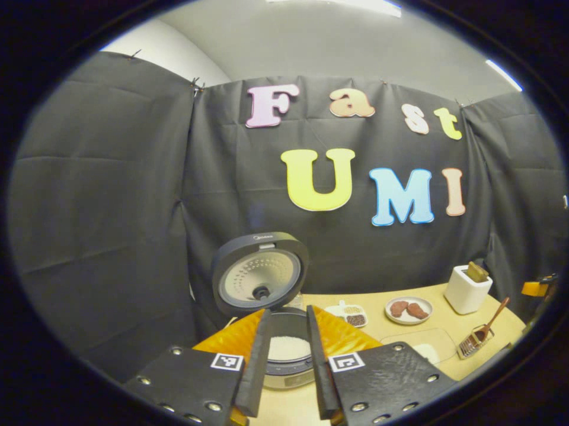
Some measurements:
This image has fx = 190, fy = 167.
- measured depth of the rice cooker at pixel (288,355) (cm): 37
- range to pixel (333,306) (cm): 71
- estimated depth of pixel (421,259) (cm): 87
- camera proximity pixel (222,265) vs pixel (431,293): pixel (222,265)
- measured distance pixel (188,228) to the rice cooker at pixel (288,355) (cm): 86
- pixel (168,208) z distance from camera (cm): 82
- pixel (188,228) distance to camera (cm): 94
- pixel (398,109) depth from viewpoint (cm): 82
